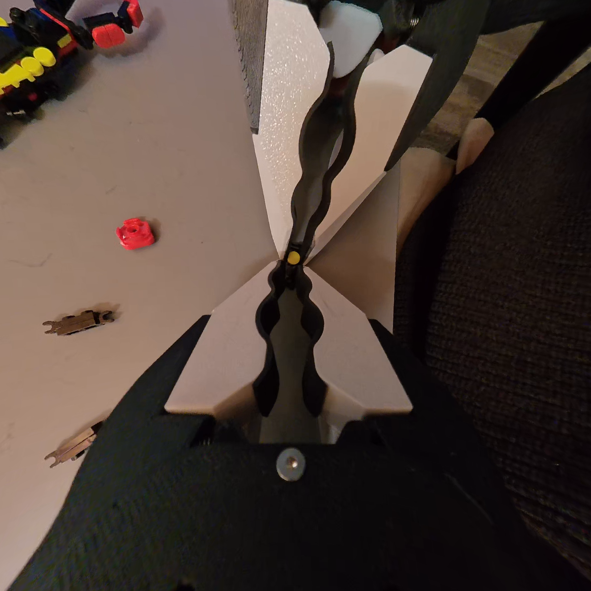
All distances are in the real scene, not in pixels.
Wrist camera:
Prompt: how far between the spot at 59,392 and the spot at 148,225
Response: 9.2cm.

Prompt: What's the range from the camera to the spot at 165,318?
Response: 13.4cm.

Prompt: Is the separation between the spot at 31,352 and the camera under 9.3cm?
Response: No.

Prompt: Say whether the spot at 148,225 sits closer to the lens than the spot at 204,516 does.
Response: No.

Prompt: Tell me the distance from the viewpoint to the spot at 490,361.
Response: 12.4cm.

